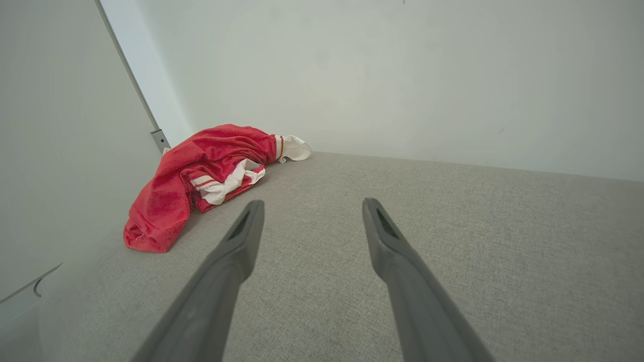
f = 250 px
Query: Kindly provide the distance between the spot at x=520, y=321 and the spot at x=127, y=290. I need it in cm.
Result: 38.0
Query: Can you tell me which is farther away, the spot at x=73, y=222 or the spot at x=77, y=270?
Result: spot at x=73, y=222
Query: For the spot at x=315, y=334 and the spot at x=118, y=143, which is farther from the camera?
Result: spot at x=118, y=143
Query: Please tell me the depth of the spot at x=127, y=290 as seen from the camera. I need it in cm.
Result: 27.9
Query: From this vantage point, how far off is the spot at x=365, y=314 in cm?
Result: 19.0
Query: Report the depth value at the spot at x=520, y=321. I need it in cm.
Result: 16.0
